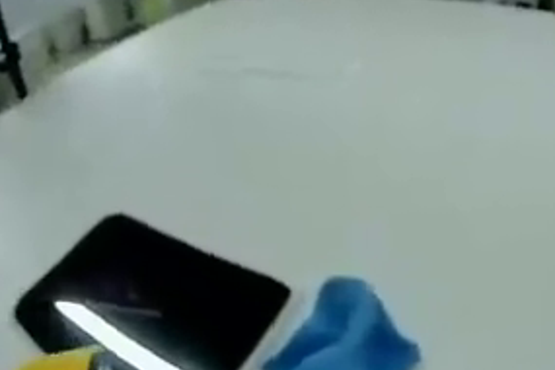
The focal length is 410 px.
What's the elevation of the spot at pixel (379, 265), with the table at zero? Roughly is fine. 0 in.
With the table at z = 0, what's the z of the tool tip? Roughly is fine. 5 in.
